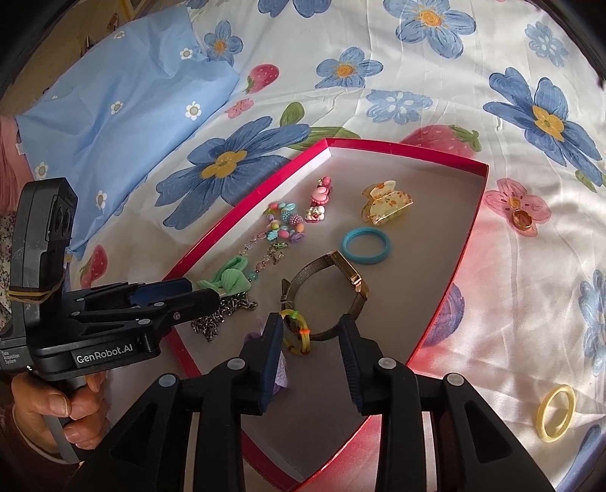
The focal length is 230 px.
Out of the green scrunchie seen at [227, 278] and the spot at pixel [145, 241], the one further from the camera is the spot at pixel [145, 241].
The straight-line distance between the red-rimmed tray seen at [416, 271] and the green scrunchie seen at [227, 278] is 0.14 meters.
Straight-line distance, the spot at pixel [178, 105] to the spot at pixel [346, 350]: 0.64 meters.
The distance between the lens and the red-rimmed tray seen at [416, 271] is 0.15 meters.
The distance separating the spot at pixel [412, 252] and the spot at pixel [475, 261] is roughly 0.05 meters.
